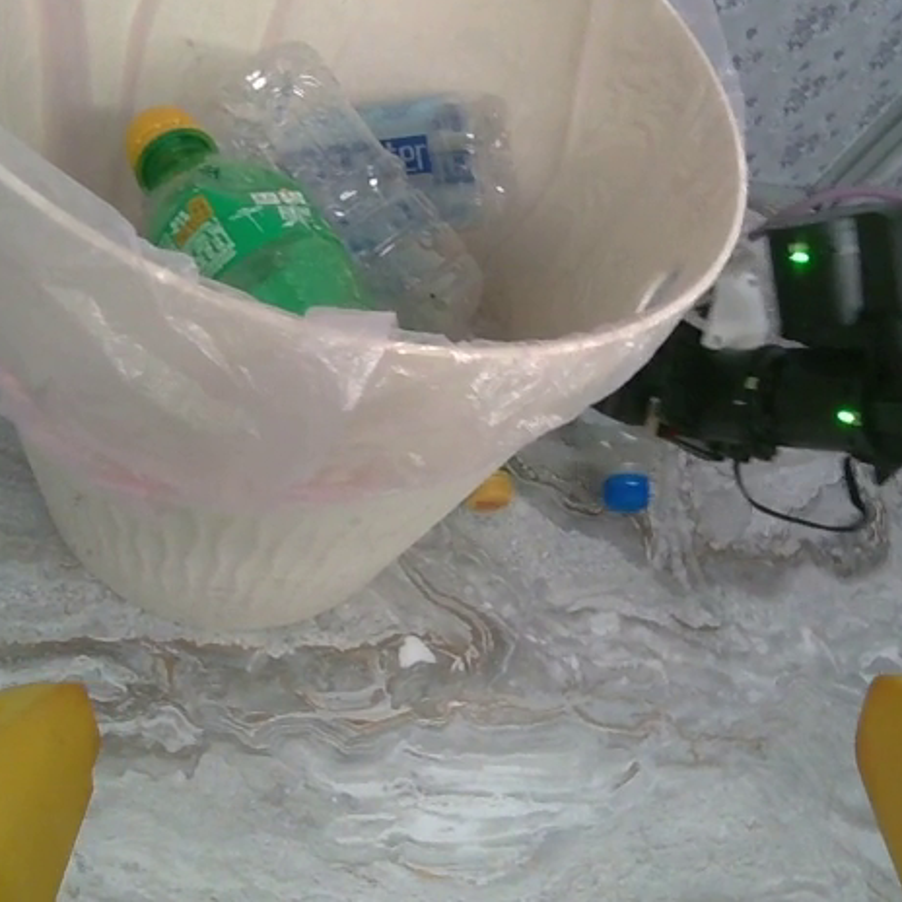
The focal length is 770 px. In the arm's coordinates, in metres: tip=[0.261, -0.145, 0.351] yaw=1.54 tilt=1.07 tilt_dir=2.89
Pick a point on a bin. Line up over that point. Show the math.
Bin: at (240, 455)
Where the gripper would land: (206, 874)
Error right in the picture ≈ -0.031 m (measured in the arm's xy plane; from this camera angle, the point appears right of the landing spot)
Error up in the picture ≈ 0.068 m
Picture right, in the arm's axes = (cos(yaw), sin(yaw)) = (cos(1.54), sin(1.54)) = (0.031, 1.000)
Picture up, in the arm's axes = (-sin(yaw), cos(yaw)) = (-1.000, 0.031)
Move = error right × picture right + error up × picture up = -0.031 × (0.031, 1.000) + 0.068 × (-1.000, 0.031) = (-0.069, -0.029) m
Target = tip + move = (0.261, -0.145) + (-0.069, -0.029) = (0.192, -0.174) m
Distance to move = √((-0.069)² + (-0.029)²) = 0.075 m
Already lined up (within 0.02 m)? 0.075 ≥ 0.02, so no
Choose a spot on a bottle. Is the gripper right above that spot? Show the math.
Bottle: at (251, 230)
Where the gripper would land: (206, 874)
Error right in the picture ≈ -0.040 m (measured in the arm's xy plane; from this camera angle, the point appears right of the landing spot)
Error up in the picture ≈ 0.165 m
Picture right, in the arm's axes = (cos(yaw), sin(yaw)) = (cos(1.54), sin(1.54)) = (0.031, 1.000)
Picture up, in the arm's axes = (-sin(yaw), cos(yaw)) = (-1.000, 0.031)
Move = error right × picture right + error up × picture up = -0.040 × (0.031, 1.000) + 0.165 × (-1.000, 0.031) = (-0.166, -0.035) m
Target = tip + move = (0.261, -0.145) + (-0.166, -0.035) = (0.095, -0.180) m
Distance to move = √((-0.166)² + (-0.035)²) = 0.170 m
Lined up (within 0.02 m)? 0.170 ≥ 0.02, so no
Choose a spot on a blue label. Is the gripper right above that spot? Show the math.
Blue label: at (411, 152)
Where the gripper would land: (206, 874)
Error right in the picture ≈ 0.016 m
Error up in the picture ≈ 0.262 m
Picture right, in the arm's axes = (cos(yaw), sin(yaw)) = (cos(1.54), sin(1.54)) = (0.031, 1.000)
Picture up, in the arm's axes = (-sin(yaw), cos(yaw)) = (-1.000, 0.031)
Move = error right × picture right + error up × picture up = 0.016 × (0.031, 1.000) + 0.262 × (-1.000, 0.031) = (-0.262, 0.024) m
Target = tip + move = (0.261, -0.145) + (-0.262, 0.024) = (-0.001, -0.121) m
Distance to move = √((-0.262)² + 0.024²) = 0.263 m
Lined up (within 0.02 m)? 0.263 ≥ 0.02, so no
